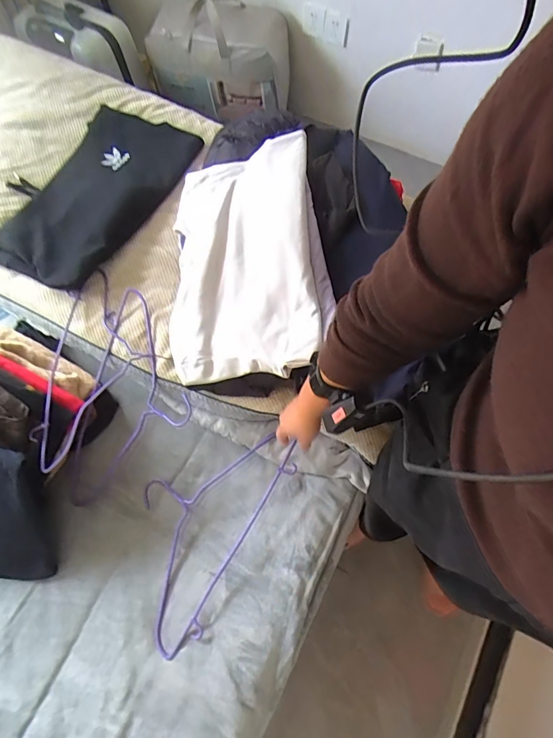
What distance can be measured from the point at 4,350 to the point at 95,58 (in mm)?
1098

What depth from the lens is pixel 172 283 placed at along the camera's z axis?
34.73 inches

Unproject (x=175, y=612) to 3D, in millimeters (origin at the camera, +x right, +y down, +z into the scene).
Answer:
(-179, 430, 737)

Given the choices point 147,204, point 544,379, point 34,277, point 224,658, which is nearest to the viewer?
point 544,379

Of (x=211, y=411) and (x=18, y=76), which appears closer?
(x=211, y=411)

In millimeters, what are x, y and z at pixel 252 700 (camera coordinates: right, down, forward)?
(-39, 544, 684)

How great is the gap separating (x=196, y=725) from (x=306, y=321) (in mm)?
676

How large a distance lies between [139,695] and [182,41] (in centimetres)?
180.9

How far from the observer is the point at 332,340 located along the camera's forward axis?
455 millimetres

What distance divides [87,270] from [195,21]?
3.654 feet

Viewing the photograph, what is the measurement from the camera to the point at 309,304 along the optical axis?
0.684 metres

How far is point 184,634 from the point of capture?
2.370 ft

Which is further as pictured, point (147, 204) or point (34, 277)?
point (147, 204)

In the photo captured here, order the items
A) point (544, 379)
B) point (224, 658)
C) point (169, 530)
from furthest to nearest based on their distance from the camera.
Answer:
point (169, 530)
point (224, 658)
point (544, 379)

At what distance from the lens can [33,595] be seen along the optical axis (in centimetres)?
75.3

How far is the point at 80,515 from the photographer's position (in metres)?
0.805

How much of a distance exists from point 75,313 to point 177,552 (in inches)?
20.00

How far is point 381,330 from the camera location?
383 mm

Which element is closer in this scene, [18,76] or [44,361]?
[44,361]

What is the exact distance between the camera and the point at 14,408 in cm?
70.6

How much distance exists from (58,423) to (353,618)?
0.898m

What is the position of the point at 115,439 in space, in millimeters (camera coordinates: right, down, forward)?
(-334, 145, 860)

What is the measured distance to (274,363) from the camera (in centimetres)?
69.1
